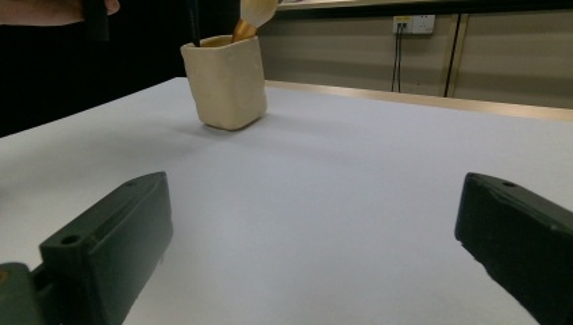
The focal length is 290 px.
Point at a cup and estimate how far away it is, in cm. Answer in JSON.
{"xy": [223, 64], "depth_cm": 34.5}
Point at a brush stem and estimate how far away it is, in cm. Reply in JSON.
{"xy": [245, 30], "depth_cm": 36.5}
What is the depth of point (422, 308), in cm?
16.3
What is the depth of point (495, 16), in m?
1.145
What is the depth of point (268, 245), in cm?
21.5
